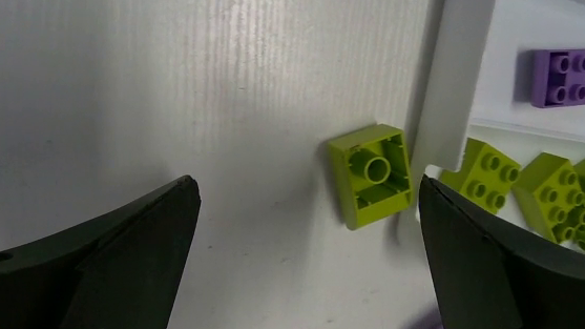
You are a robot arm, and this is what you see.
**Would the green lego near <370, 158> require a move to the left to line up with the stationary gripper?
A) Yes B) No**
A)

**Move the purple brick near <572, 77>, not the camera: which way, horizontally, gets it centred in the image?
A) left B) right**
A)

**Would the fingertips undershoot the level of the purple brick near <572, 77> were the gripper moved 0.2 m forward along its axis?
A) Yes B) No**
B)

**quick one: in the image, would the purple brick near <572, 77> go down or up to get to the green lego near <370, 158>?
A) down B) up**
A)

